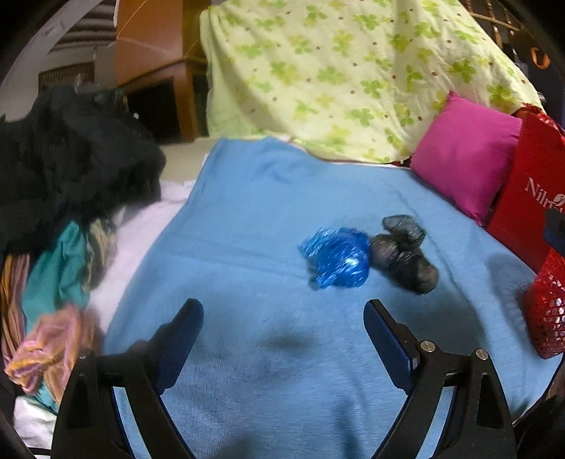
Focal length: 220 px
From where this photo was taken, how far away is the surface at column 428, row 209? I'd say 0.422 meters.
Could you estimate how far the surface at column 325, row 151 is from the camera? Roughly 0.714 meters from the viewpoint.
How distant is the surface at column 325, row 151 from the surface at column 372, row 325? Roughly 0.724 meters.
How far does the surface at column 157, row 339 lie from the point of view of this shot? 0.070 meters, roughly.
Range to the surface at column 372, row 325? It's about 0.098 meters away.
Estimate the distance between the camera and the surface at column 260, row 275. 0.297 meters, roughly.
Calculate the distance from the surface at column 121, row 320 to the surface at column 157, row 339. 0.252 meters
